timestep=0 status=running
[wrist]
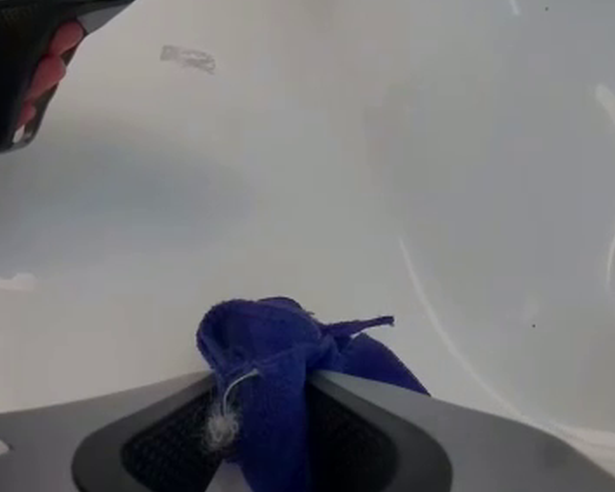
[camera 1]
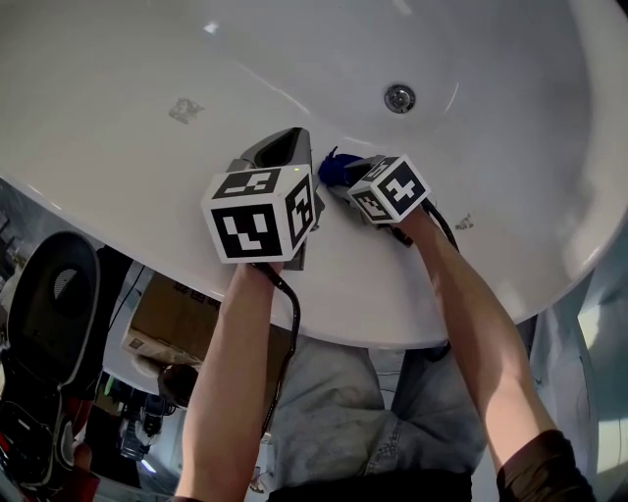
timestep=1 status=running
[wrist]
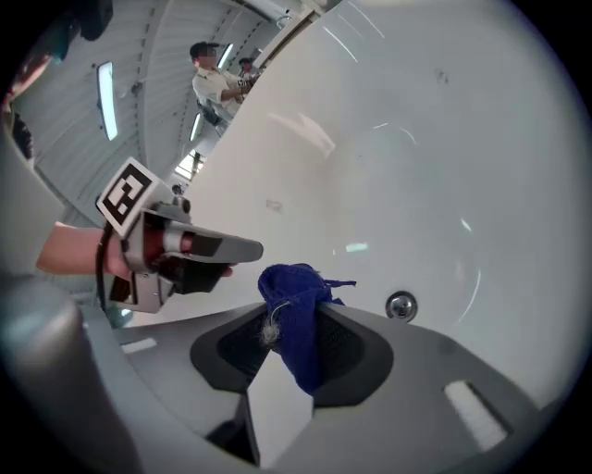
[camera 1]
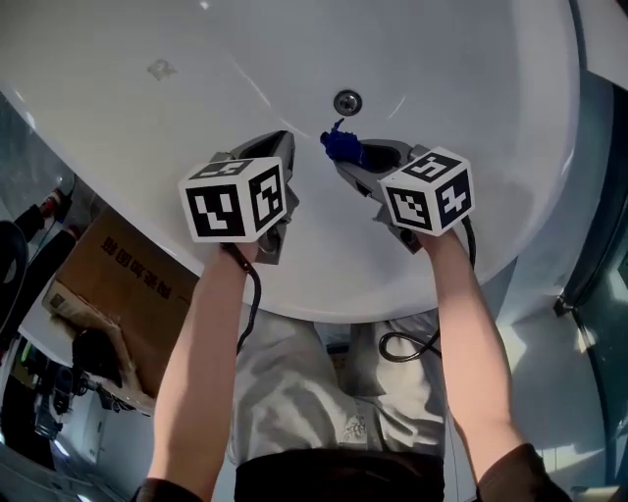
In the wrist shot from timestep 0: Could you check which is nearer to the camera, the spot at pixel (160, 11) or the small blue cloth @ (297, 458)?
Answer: the small blue cloth @ (297, 458)
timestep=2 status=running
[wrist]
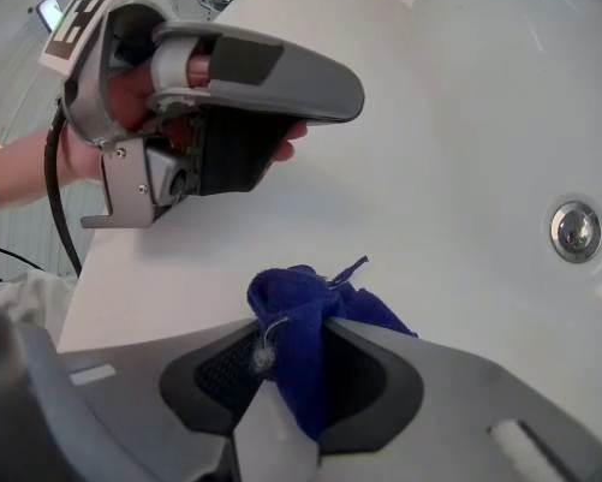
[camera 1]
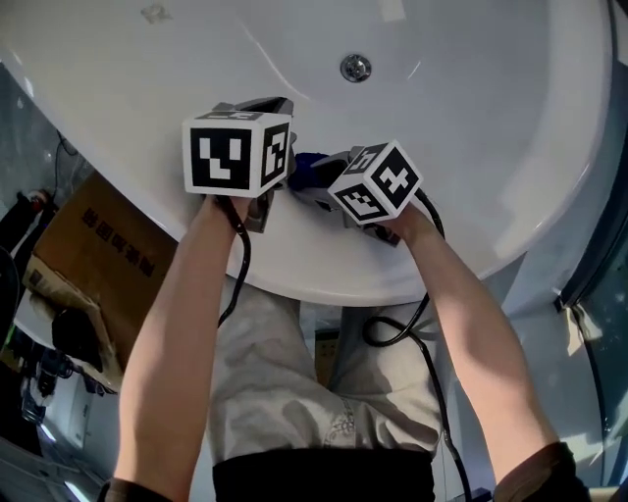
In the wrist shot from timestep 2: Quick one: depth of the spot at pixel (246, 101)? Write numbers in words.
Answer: three inches
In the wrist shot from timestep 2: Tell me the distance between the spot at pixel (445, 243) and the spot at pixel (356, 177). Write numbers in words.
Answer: six inches
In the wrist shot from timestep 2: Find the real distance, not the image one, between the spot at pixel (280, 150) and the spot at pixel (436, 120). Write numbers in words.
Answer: thirteen inches
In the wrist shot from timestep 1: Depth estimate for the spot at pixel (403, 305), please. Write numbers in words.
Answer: nine inches
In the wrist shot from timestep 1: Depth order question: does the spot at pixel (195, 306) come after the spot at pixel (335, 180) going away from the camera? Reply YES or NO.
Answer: NO
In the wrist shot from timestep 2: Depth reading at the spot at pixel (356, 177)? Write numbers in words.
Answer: eight inches
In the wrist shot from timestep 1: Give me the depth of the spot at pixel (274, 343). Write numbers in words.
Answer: three inches
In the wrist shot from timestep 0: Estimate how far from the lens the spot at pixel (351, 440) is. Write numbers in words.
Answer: three inches
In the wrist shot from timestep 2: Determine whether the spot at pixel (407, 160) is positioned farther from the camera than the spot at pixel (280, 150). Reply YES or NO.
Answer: YES
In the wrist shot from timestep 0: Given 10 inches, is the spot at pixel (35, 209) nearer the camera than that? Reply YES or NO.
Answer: YES
